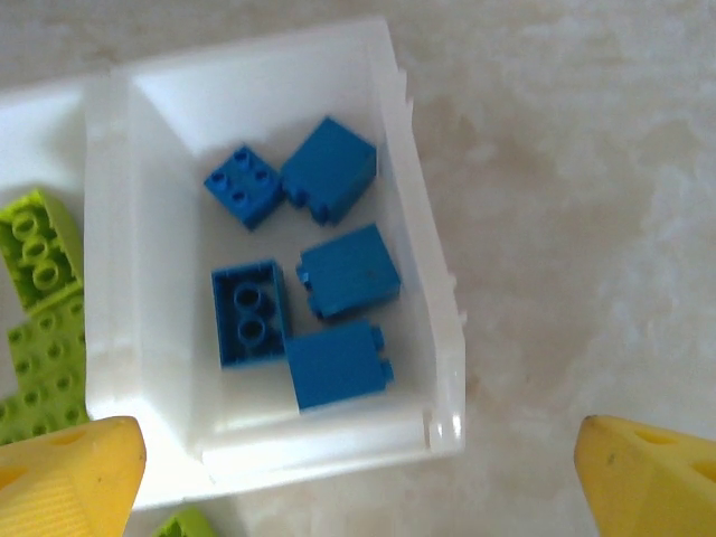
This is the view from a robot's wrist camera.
> Which way, right or left, is the wrong direction to pan the camera to centre the lime green lego at (40,239)?
right
> Which side of the lime green lego at (40,239) would I tap, left or right as seen in the image, to move it closer to the blue brick at (244,184)?
left
> From the camera's view, which side of the gripper is the blue brick at (244,184) on, right or left?
left
